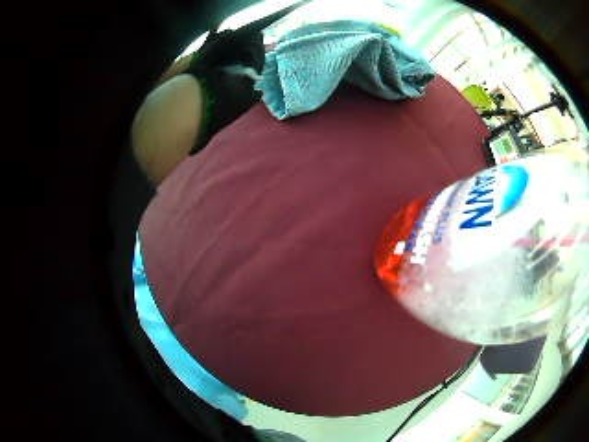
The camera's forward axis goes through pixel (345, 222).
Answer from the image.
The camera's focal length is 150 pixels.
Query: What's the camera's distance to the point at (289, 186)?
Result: ~0.117m
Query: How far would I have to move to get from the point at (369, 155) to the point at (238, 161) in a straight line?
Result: ~0.127m
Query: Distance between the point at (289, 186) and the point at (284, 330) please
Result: ~0.120m
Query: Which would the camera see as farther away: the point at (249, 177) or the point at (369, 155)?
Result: the point at (369, 155)
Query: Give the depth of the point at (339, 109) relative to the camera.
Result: ~0.142m
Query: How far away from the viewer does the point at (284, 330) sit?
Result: ~0.096m
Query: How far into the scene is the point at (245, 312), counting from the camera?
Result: ~0.092m
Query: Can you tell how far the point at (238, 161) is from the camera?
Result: ~0.110m
